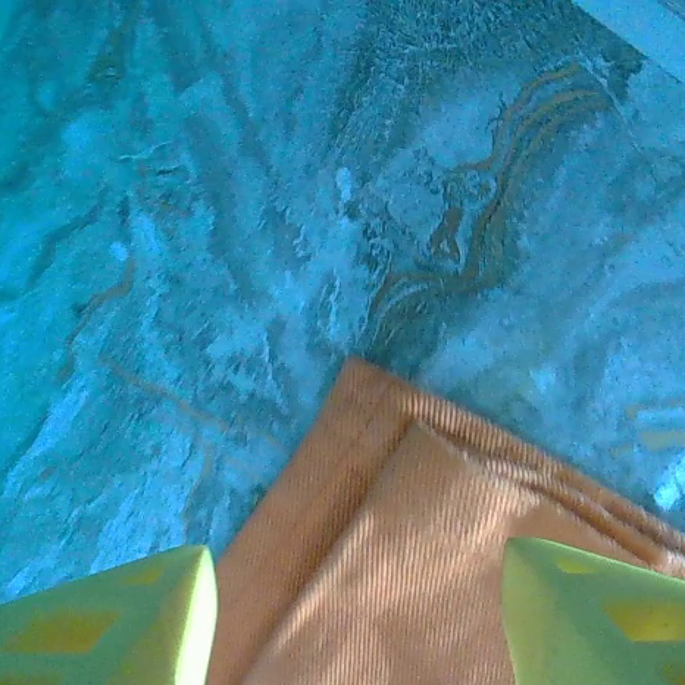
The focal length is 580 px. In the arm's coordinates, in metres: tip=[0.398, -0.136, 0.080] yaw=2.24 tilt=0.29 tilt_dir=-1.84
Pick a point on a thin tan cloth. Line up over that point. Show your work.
Thin tan cloth: at (360, 572)
Going straight down, the gripper lands at: (396, 438)
Gap right in the image ≈ -0.011 m
Gap up in the image ≈ -0.043 m
Image right, in the arm's axes = (cos(yaw), sin(yaw)) = (cos(2.24), sin(2.24)) = (-0.620, 0.784)
Image up, in the arm's axes = (-sin(yaw), cos(yaw)) = (-0.784, -0.620)
Move = gap right × image right + gap up × image up = -0.011 × (-0.620, 0.784) + (-0.043) × (-0.784, -0.620) = (0.041, 0.018) m
New position = tip + move = (0.398, -0.136) + (0.041, 0.018) = (0.439, -0.118) m
Length of the move = √(0.041² + 0.018²) = 0.045 m
Lined up to begin with (within 0.02 m)? 0.045 ≥ 0.02, so no
